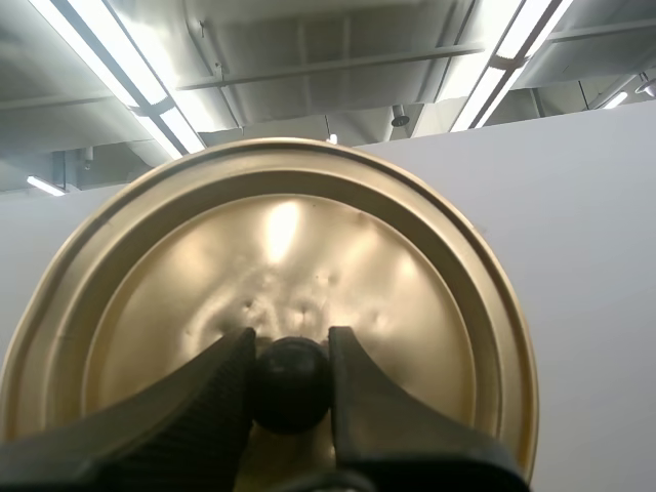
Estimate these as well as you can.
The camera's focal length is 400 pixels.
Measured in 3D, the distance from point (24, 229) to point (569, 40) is 172 cm.
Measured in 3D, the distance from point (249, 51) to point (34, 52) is 62 cm.
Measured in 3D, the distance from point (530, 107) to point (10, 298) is 234 cm.
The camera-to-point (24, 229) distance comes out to 42 cm.
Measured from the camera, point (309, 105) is 142 cm away.
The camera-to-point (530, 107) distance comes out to 212 cm.
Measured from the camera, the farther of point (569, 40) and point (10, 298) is point (569, 40).
